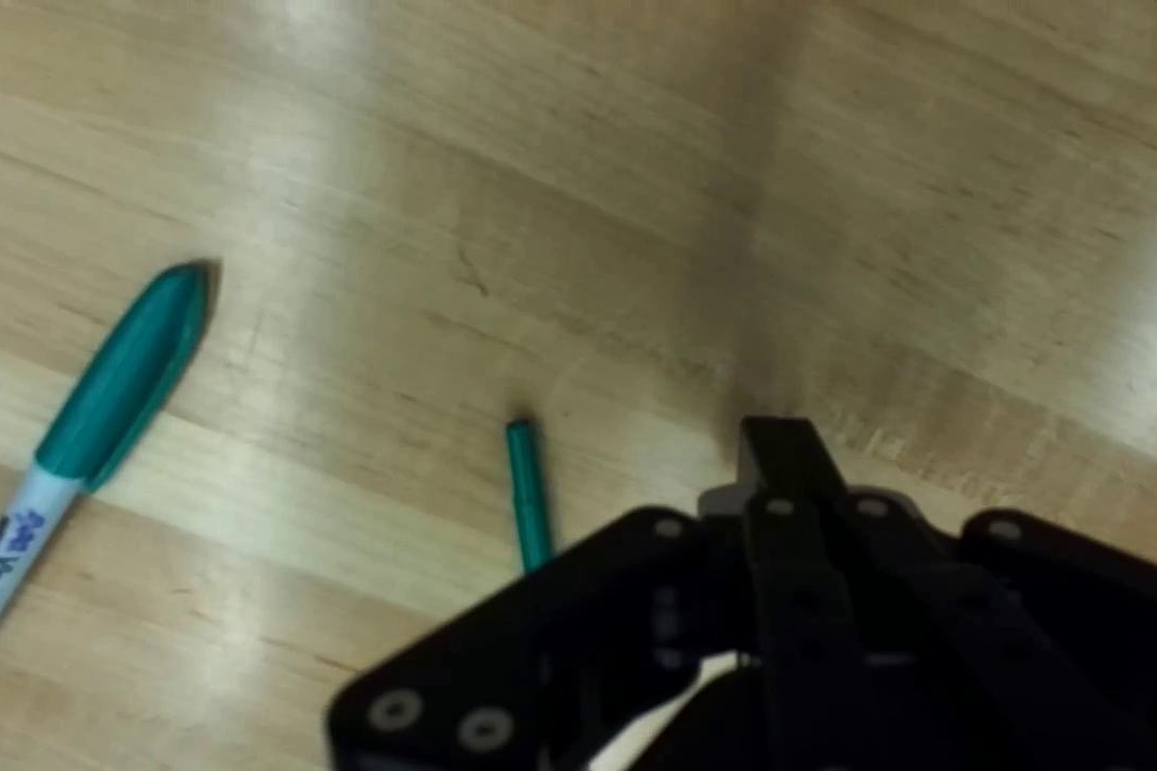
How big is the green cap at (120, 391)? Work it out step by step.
Real span ~ 5.5 cm
Edge pixels: (65, 477), (204, 264)
Apparent span = sqrt((204 - 65)**2 + (477 - 264)**2) = 254 px
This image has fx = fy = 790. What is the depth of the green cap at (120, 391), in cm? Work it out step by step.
Distance from the camera = focal length * real span / apparent span = 790 * 5.5 / 254 = 17.1 cm
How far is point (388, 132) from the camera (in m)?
0.156
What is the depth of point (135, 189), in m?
0.158
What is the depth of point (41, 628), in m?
0.187
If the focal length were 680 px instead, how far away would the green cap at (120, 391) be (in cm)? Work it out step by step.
Distance from the camera = focal length * real span / apparent span = 680 * 5.5 / 254 = 14.7 cm
